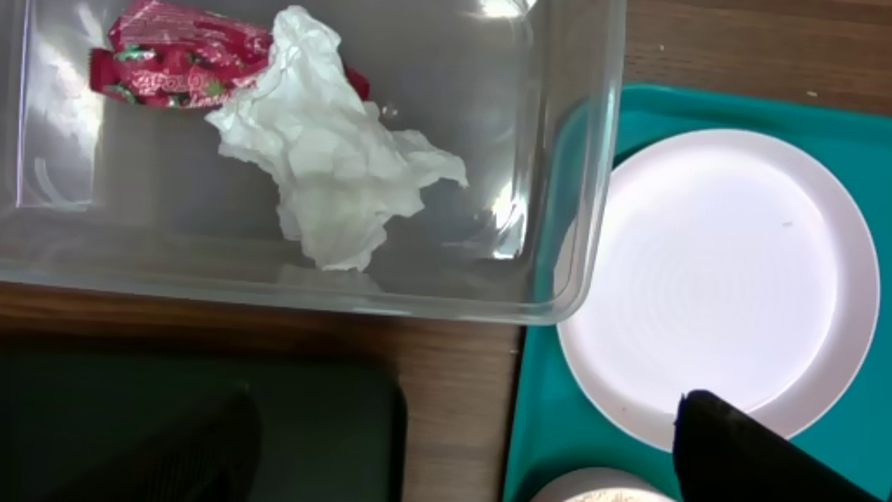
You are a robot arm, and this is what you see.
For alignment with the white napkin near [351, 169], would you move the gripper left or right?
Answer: left
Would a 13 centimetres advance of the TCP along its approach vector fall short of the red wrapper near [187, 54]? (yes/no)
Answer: yes
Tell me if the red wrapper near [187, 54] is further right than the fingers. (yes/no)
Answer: no
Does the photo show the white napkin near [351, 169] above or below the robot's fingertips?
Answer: above
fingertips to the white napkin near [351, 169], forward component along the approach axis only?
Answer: 7.6 inches
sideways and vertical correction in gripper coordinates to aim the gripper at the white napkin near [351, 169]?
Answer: left 2.3 inches / down 1.3 inches
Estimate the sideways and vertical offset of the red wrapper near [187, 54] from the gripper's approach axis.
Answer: left 5.4 inches / up 0.8 inches
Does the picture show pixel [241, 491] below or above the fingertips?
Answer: below
